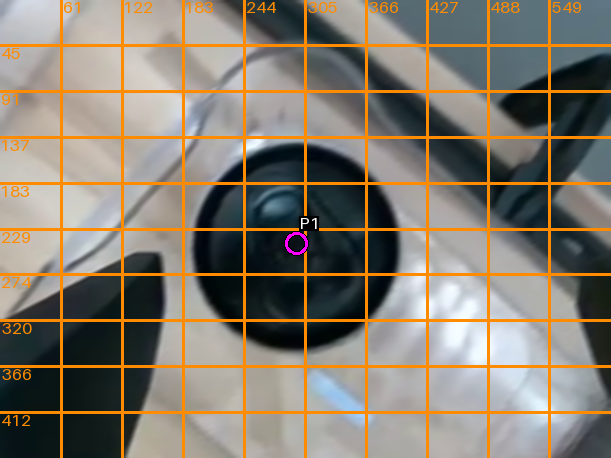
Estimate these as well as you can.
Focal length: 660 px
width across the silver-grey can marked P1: 5.3 cm
